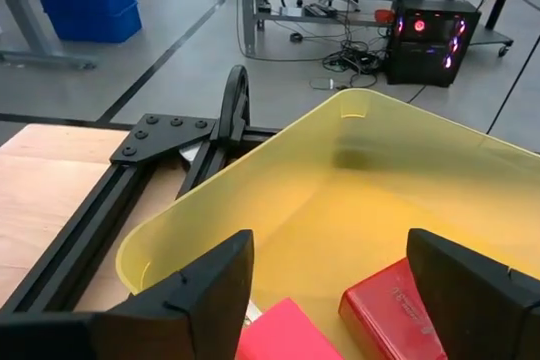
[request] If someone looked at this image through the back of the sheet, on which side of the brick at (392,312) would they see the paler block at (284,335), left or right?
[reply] right
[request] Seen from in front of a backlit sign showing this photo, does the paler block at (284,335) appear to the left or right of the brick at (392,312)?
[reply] left
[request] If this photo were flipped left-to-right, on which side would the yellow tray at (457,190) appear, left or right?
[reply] left
